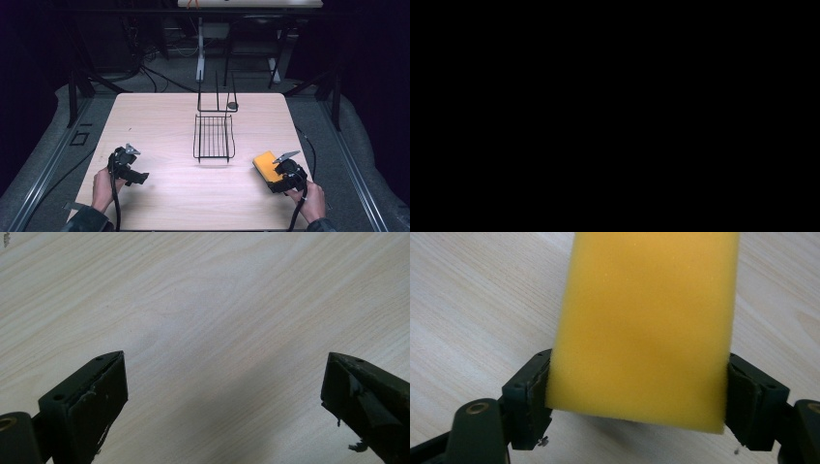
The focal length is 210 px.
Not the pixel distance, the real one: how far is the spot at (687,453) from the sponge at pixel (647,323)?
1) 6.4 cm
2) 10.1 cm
2
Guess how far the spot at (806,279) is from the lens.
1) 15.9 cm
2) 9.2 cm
1
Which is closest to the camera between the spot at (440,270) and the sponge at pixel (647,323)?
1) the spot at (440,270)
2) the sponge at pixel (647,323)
2
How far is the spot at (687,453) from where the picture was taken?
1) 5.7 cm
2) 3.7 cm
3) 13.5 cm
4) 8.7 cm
3
